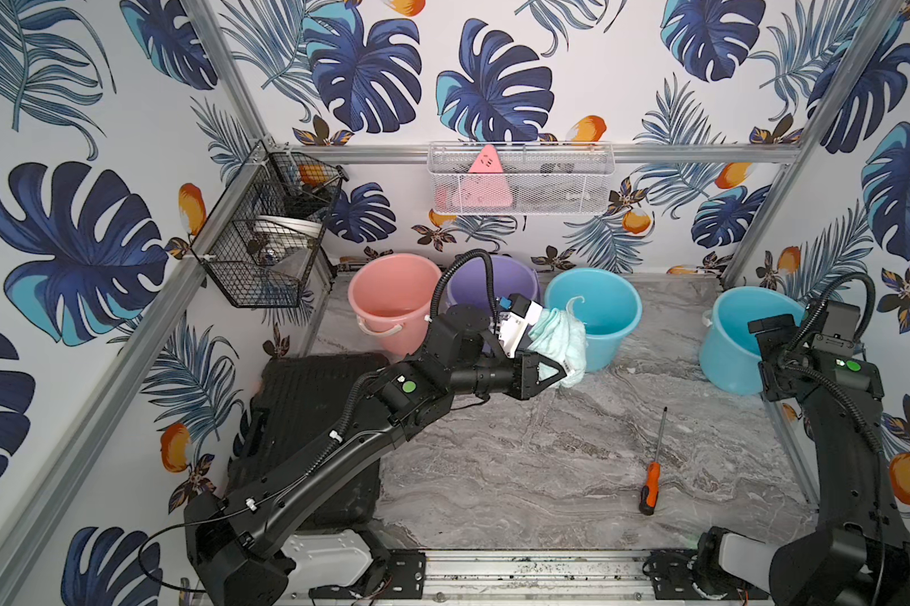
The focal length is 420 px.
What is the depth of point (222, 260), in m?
0.767
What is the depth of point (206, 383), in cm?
78.0
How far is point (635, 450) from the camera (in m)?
0.915
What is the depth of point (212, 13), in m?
0.755
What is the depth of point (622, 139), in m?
0.941
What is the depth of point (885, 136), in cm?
75.6
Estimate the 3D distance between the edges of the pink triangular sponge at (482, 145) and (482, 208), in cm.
13.1
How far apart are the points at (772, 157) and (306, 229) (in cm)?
102.9
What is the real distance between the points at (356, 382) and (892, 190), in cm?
93.8
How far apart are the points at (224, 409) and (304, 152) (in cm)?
57.4
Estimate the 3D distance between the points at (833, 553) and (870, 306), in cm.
40.7
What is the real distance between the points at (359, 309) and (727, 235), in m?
0.994
